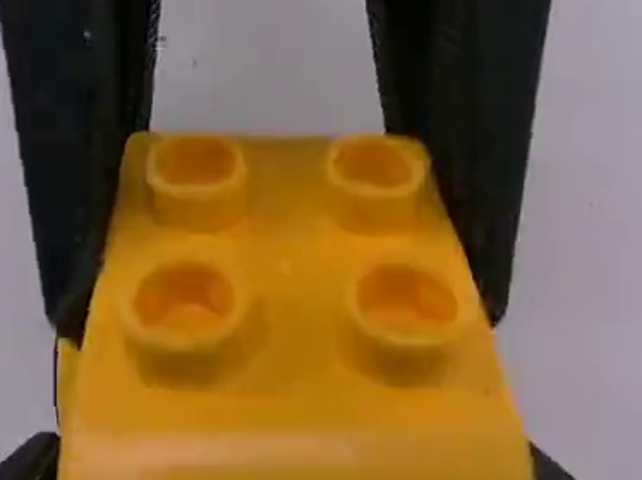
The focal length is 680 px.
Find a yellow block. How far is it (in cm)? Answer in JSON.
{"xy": [297, 450], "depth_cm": 5.0}
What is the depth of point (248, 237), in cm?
7.1
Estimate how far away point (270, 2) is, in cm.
22.8
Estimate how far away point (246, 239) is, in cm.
7.0
